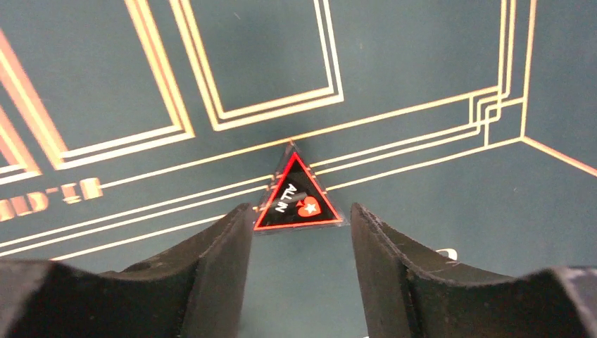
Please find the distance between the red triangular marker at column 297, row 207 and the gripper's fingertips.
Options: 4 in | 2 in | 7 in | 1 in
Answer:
2 in
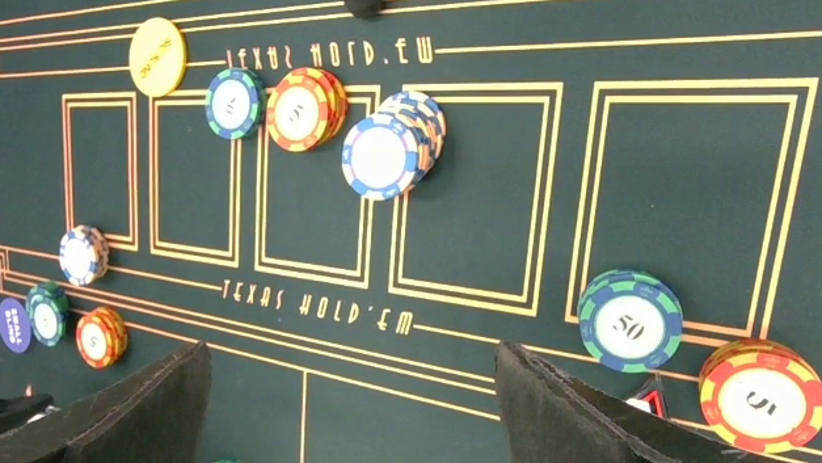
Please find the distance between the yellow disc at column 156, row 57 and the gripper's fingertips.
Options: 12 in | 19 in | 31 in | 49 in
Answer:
12 in
